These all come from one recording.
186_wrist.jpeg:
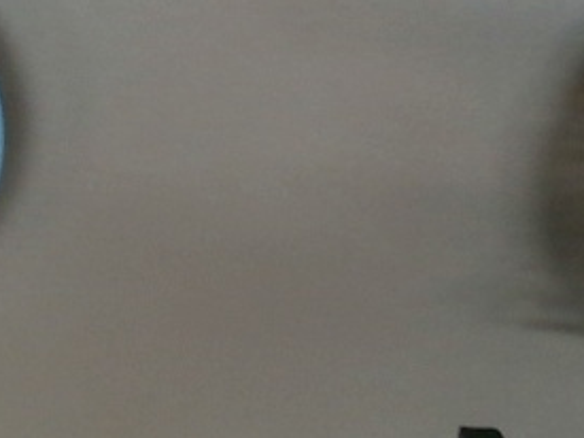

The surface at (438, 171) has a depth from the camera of 18 inches.
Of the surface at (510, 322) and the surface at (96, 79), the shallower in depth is the surface at (96, 79).
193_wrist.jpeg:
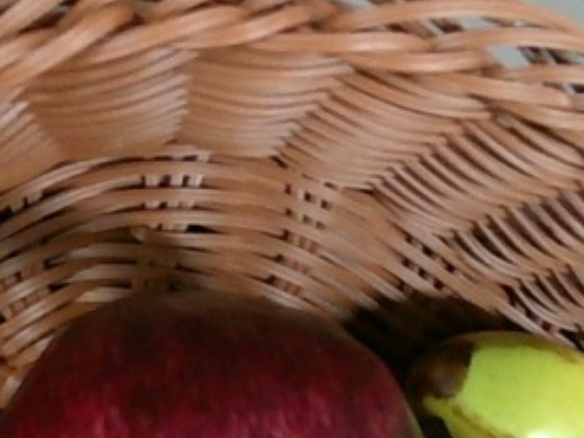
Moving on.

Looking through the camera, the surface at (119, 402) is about 4 inches away.
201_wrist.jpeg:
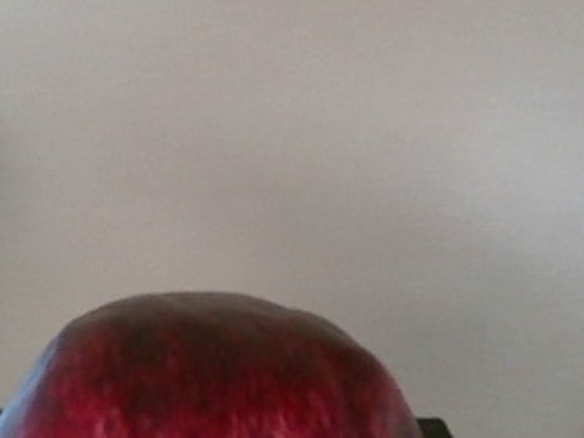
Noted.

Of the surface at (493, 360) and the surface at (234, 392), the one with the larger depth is the surface at (493, 360).
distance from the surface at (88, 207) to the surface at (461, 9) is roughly 7 inches
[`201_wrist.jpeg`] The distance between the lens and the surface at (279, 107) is 14 inches.
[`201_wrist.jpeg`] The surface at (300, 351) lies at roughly 5 inches from the camera.
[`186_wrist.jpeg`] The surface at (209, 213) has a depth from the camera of 18 inches.
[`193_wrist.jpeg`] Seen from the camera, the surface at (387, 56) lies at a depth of 5 inches.
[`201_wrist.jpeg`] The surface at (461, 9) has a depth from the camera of 14 inches.
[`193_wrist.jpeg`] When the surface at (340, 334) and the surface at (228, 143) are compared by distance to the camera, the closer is the surface at (340, 334).
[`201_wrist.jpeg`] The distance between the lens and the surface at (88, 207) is 13 inches.
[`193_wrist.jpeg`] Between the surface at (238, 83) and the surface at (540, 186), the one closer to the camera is the surface at (238, 83).
